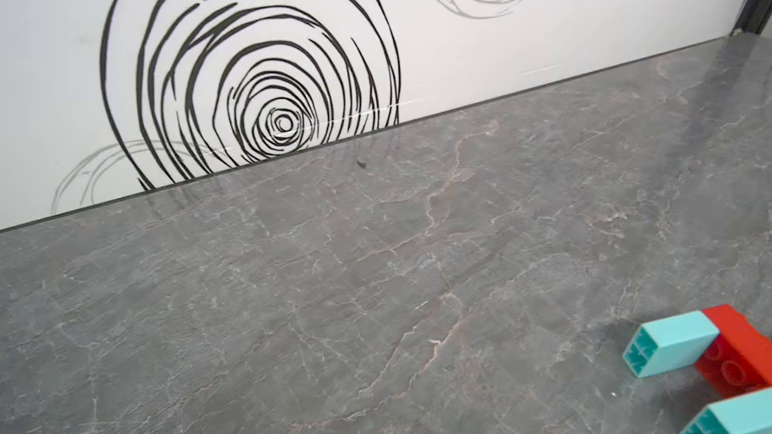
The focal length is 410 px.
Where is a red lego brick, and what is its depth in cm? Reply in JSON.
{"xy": [743, 364], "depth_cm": 21.8}
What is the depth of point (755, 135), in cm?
42.1
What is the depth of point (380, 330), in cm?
27.8
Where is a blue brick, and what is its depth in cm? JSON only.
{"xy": [670, 341], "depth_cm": 22.8}
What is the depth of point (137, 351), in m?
0.276
